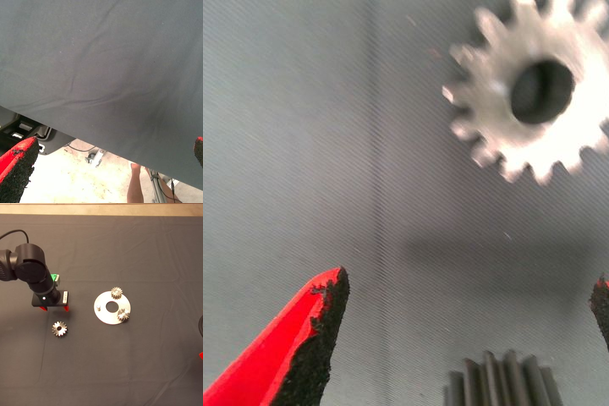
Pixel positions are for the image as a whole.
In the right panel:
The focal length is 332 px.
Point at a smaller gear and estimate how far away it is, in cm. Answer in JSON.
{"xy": [502, 378], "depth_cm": 14.6}
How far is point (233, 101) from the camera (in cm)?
10.2
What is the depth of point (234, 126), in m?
0.106
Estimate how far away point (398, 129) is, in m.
0.106
